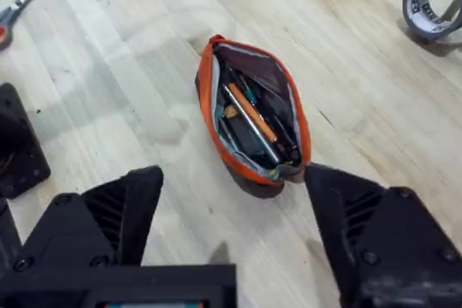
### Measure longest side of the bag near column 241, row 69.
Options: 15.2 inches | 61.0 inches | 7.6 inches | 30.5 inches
7.6 inches

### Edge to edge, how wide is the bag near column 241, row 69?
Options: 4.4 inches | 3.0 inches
4.4 inches

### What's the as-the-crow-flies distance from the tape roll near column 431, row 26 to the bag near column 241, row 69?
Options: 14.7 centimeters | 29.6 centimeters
29.6 centimeters

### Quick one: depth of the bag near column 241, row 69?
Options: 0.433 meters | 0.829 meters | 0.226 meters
0.433 meters

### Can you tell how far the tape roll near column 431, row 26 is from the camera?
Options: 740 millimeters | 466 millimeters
466 millimeters

